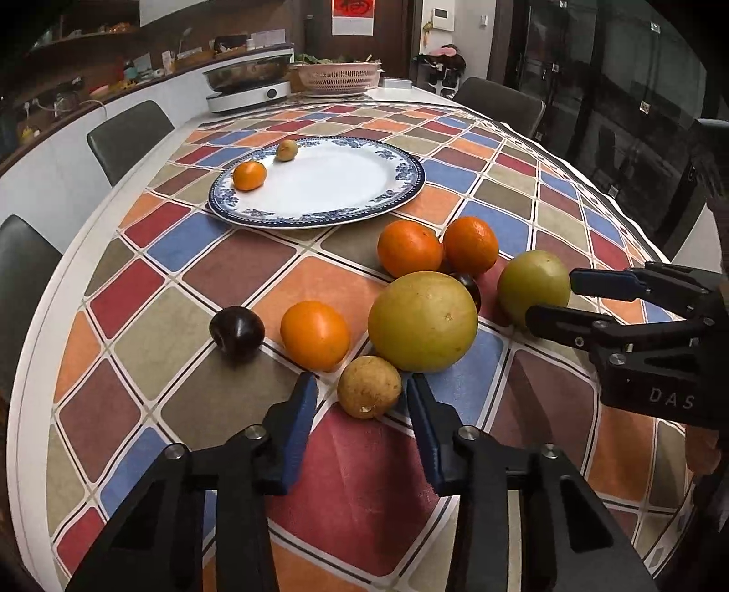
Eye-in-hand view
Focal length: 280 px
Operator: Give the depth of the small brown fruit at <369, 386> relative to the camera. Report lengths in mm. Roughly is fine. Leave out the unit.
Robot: 111
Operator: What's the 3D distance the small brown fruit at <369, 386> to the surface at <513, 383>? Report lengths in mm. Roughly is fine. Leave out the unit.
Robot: 84
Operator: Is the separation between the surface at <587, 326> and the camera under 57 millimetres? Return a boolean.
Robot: false
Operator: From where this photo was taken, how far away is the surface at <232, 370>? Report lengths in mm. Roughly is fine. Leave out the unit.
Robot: 136
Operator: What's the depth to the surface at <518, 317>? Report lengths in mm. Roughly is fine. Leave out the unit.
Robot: 146
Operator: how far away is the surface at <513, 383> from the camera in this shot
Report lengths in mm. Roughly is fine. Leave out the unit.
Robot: 134
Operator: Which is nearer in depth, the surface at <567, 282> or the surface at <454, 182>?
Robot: surface at <567, 282>
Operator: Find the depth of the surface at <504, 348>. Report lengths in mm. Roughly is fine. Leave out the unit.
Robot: 148
